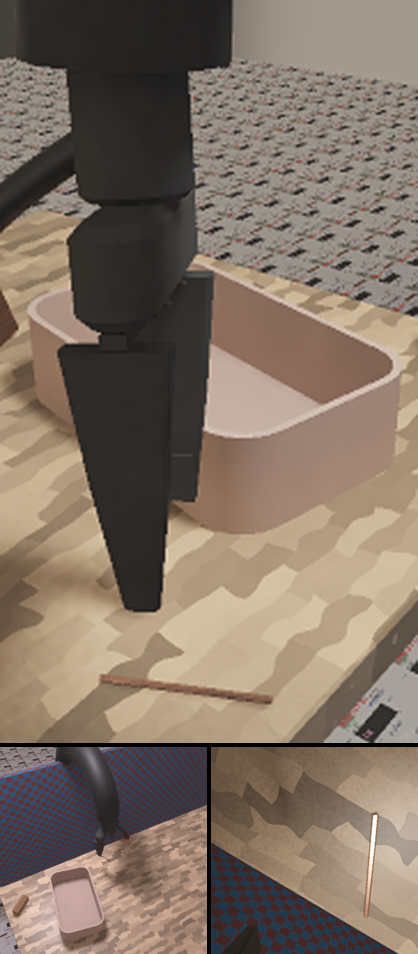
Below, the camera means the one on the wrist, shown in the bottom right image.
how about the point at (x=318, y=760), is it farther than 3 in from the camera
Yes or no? Yes.
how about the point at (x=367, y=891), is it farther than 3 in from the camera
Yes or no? Yes.
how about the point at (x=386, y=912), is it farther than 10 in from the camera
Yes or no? No.
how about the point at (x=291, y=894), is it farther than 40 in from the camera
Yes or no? No.
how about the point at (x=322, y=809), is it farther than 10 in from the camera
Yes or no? No.
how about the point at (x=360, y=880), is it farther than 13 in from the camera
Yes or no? No.
